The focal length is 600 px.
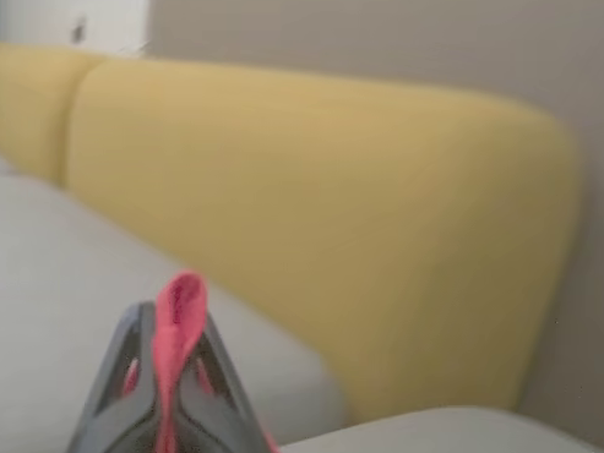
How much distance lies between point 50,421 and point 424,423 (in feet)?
1.20

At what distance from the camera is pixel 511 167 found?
0.77 meters

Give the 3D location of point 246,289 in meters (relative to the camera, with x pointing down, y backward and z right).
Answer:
(0.100, -0.954, -0.087)

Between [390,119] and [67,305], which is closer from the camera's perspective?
[67,305]

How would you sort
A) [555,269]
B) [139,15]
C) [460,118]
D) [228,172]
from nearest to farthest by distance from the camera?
1. [460,118]
2. [555,269]
3. [228,172]
4. [139,15]

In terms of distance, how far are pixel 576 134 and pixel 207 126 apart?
546 millimetres

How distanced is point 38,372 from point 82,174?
976 mm

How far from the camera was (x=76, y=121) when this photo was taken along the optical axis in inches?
57.64

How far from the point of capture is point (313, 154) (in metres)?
0.87

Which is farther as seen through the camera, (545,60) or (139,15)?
(139,15)

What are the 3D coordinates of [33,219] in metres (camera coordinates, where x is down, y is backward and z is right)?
(-0.016, -1.042, -0.492)

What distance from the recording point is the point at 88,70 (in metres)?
1.54

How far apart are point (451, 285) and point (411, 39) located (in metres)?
0.54

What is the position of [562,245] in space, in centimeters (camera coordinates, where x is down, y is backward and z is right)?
(2.8, -88.0, 33.6)

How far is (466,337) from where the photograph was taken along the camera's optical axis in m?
0.80

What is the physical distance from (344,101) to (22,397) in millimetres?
596

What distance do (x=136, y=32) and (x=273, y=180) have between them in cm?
117.2

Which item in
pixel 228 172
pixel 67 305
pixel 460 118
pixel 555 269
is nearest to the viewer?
pixel 67 305

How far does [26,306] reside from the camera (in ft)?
2.18

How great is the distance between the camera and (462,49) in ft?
3.49

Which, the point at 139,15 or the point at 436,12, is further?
the point at 139,15

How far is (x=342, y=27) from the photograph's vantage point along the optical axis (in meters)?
1.25

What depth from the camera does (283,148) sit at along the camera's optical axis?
906 millimetres
